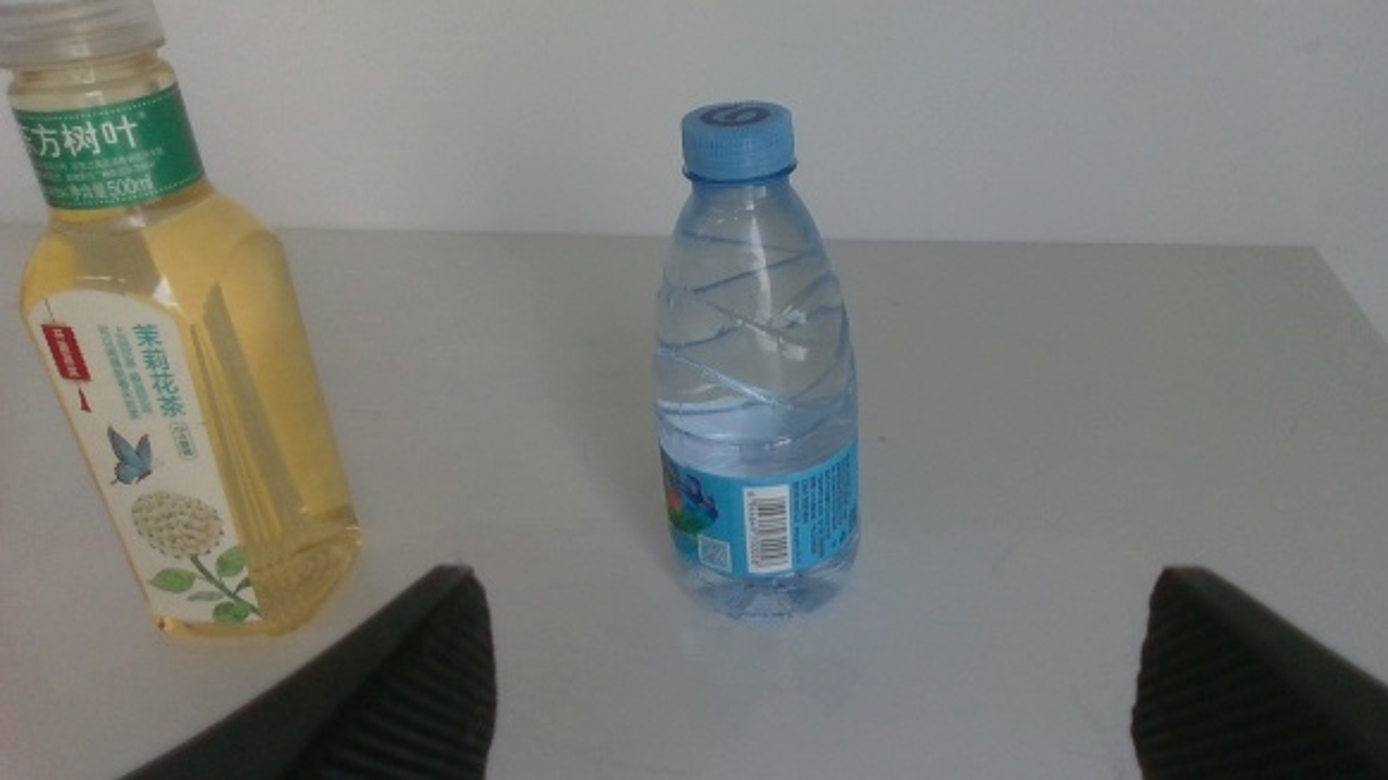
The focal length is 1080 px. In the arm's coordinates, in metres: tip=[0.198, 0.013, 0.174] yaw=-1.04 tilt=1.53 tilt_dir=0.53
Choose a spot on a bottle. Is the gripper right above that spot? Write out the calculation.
Bottle: at (754, 378)
Spot straight below the gripper: below the picture
Offset right in the picture ≈ -0.011 m
Offset up in the picture ≈ 0.192 m
Picture right, in the arm's axes = (cos(yaw), sin(yaw)) = (cos(-1.04), sin(-1.04)) = (0.506, -0.862)
Picture up, in the arm's axes = (-sin(yaw), cos(yaw)) = (0.862, 0.506)
Move = offset right × picture right + offset up × picture up = -0.011 × (0.506, -0.862) + 0.192 × (0.862, 0.506) = (0.160, 0.107) m
Target = tip + move = (0.198, 0.013) + (0.160, 0.107) = (0.358, 0.120) m
Distance to move = √(0.160² + 0.107²) = 0.192 m
Lined up (within 0.02 m)? 0.192 ≥ 0.02, so no
